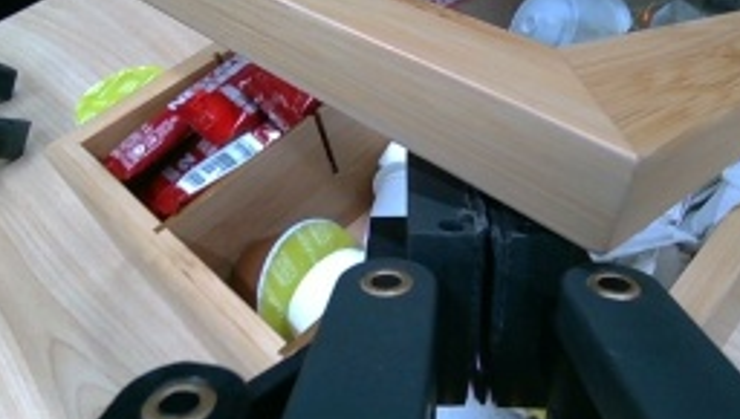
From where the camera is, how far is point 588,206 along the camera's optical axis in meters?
0.069

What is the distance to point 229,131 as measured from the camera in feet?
0.778

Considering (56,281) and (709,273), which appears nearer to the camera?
(709,273)

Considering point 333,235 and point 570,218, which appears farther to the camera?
point 333,235

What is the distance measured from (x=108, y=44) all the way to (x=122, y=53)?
0.021 m

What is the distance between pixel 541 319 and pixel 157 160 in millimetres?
211

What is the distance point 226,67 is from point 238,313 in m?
0.122

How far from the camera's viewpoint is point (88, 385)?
0.887 feet

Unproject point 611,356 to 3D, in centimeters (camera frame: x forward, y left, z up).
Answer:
(6.0, -2.3, -1.4)

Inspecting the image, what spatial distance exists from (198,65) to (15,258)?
5.69 inches

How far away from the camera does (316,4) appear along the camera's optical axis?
0.095 metres

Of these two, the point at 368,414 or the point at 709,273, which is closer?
the point at 368,414

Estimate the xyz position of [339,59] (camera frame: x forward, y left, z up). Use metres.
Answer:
(0.090, 0.004, 0.022)

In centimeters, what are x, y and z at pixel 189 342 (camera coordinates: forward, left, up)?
(27.3, 7.5, -5.5)

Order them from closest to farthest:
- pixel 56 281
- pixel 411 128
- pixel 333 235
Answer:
pixel 411 128 < pixel 333 235 < pixel 56 281

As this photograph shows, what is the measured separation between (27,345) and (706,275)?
0.275 m

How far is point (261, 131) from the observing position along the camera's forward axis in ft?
0.784

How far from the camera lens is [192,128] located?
0.828 feet

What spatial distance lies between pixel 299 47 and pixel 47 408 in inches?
9.15

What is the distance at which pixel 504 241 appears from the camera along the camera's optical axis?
7.7 cm

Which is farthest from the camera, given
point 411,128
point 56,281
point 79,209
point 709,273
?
point 79,209

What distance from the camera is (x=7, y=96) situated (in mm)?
423

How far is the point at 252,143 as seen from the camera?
0.234 m
